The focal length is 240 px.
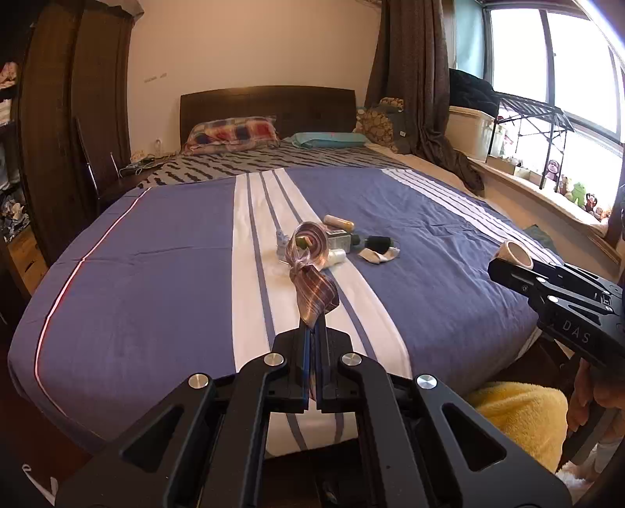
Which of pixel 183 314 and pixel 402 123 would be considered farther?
pixel 402 123

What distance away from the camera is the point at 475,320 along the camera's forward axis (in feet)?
0.982

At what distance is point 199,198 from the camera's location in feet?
2.294

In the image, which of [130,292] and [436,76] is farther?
[436,76]

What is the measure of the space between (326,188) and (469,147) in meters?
1.100

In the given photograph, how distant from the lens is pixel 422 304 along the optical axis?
32.1 cm

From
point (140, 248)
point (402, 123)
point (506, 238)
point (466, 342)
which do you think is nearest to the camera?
point (466, 342)

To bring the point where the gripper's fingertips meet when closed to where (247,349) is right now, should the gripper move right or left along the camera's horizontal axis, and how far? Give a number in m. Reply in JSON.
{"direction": "left", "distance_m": 0.078}

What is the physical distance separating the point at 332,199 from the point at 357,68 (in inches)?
73.09

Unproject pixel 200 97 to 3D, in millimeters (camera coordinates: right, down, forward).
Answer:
(-914, -1250, 1498)

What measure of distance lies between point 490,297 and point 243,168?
109.1 cm

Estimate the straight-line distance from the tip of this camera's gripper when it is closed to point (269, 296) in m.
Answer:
0.220

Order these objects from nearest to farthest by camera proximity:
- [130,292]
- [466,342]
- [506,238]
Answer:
[466,342], [130,292], [506,238]

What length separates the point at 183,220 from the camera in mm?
555

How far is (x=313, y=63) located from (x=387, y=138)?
0.948 m

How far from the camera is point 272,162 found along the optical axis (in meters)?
1.123

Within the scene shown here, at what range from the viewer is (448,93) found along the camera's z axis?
114.1 cm

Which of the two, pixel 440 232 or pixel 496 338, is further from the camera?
pixel 440 232

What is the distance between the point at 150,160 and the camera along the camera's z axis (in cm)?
151.3

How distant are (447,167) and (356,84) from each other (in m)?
1.238

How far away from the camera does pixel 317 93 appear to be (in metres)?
1.723

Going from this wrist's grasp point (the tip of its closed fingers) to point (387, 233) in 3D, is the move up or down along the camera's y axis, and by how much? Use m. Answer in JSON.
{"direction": "up", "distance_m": 0.074}

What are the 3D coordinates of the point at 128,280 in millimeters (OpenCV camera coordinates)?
(-341, 52, 345)

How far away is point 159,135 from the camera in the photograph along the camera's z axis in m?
1.594

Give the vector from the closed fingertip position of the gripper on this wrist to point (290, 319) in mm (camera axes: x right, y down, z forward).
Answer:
(-29, 53, 171)

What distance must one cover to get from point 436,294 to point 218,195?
669mm

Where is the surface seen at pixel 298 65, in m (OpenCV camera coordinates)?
(-0.125, -1.589, 1.594)
